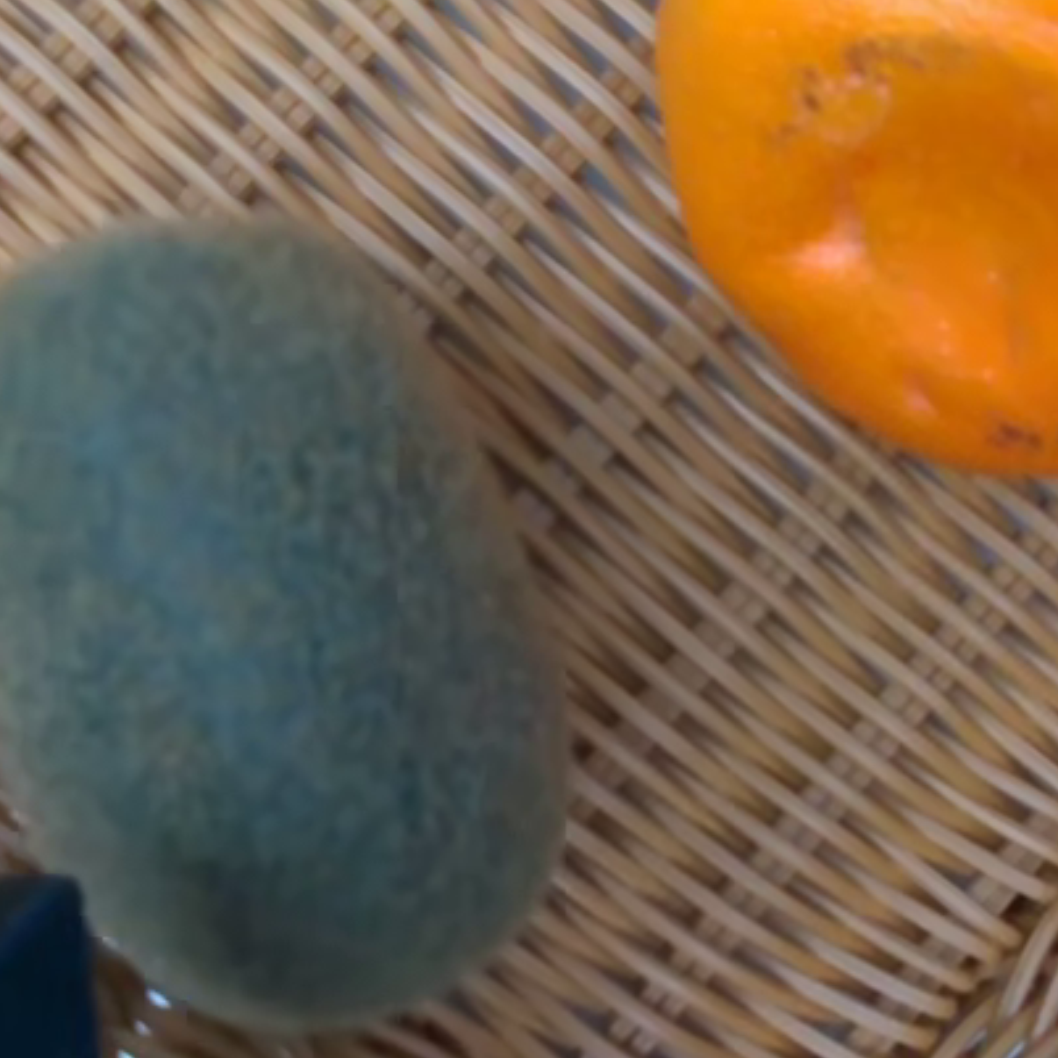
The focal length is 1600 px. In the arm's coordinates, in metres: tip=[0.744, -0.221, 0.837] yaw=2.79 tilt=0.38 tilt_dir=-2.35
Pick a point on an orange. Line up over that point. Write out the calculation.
Orange: pixel (1040, 169)
Going straight down, the gripper lands at: (480, 767)
Error right in the picture ≈ 0.036 m
Error up in the picture ≈ 0.059 m
Picture right, in the arm's axes = (cos(yaw), sin(yaw)) = (cos(2.79), sin(2.79)) = (-0.939, 0.344)
Picture up, in the arm's axes = (-sin(yaw), cos(yaw)) = (-0.344, -0.939)
Move = error right · picture right + error up · picture up = 0.036 · (-0.939, 0.344) + 0.059 · (-0.344, -0.939) = (-0.054, -0.043) m
New position = tip + move = (0.744, -0.221) + (-0.054, -0.043) = (0.690, -0.264) m
Distance to move = √((-0.054)² + (-0.043)²) = 0.069 m
Already lined up (within 0.02 m)? 0.069 ≥ 0.02, so no
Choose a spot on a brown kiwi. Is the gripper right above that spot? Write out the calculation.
Brown kiwi: pixel (238, 601)
Going straight down, the gripper lands at: (480, 767)
Error right in the picture ≈ -0.027 m
Error up in the picture ≈ 0.025 m
Picture right, in the arm's axes = (cos(yaw), sin(yaw)) = (cos(2.79), sin(2.79)) = (-0.939, 0.344)
Picture up, in the arm's axes = (-sin(yaw), cos(yaw)) = (-0.344, -0.939)
Move = error right · picture right + error up · picture up = -0.027 · (-0.939, 0.344) + 0.025 · (-0.344, -0.939) = (0.017, -0.033) m
New position = tip + move = (0.744, -0.221) + (0.017, -0.033) = (0.761, -0.254) m
Distance to move = √(0.017² + (-0.033)²) = 0.037 m
Lined up (within 0.02 m)? 0.037 ≥ 0.02, so no
